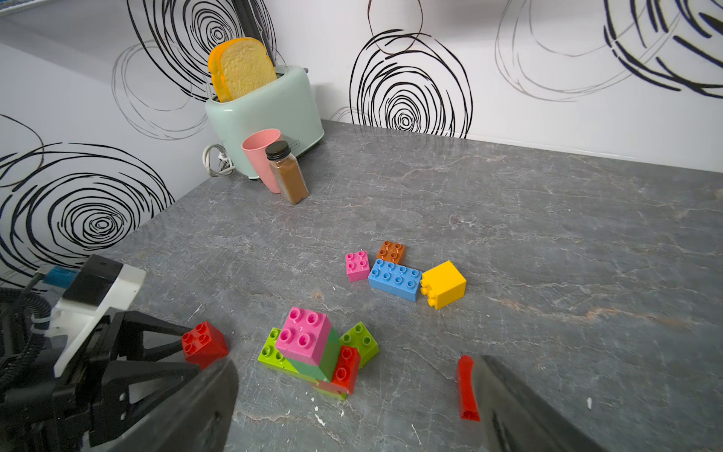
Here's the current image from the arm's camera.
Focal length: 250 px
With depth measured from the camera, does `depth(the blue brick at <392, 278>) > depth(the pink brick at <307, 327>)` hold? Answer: yes
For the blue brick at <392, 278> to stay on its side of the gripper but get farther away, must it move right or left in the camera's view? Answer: right
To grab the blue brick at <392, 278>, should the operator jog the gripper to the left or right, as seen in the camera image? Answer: right
